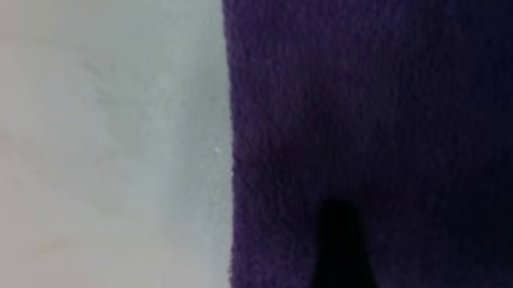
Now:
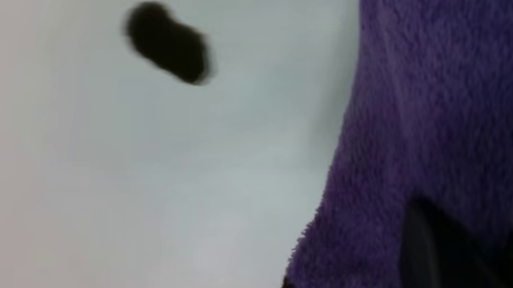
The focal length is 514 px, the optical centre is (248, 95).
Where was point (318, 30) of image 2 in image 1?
out of view
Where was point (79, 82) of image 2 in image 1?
out of view
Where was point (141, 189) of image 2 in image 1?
out of view
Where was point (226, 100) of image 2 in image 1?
out of view
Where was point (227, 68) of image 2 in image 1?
out of view
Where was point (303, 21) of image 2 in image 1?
out of view
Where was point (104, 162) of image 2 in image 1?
out of view
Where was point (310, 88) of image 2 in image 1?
out of view
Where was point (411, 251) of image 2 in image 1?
on the gripper
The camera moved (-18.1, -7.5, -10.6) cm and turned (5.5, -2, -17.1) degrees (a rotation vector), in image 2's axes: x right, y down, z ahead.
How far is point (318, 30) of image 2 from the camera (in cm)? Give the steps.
Match in image 1: out of view, so can't triangulate
Depth ≈ 23.6 cm
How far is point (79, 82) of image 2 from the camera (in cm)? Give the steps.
Match in image 1: out of view, so can't triangulate
Depth ≈ 26.0 cm
